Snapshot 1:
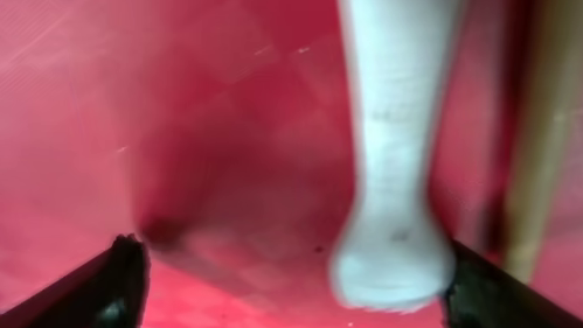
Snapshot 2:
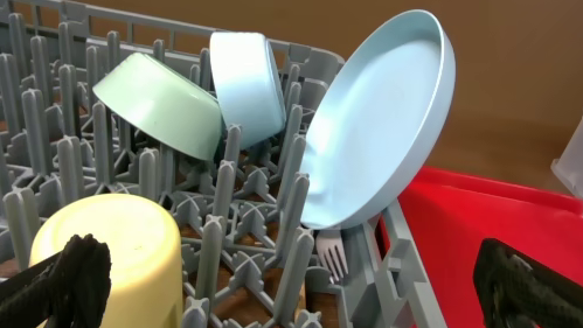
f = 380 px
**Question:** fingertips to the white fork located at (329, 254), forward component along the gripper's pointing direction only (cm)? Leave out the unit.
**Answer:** 14.5

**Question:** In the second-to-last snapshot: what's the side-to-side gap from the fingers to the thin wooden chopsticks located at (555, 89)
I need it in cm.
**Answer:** 4.6 right

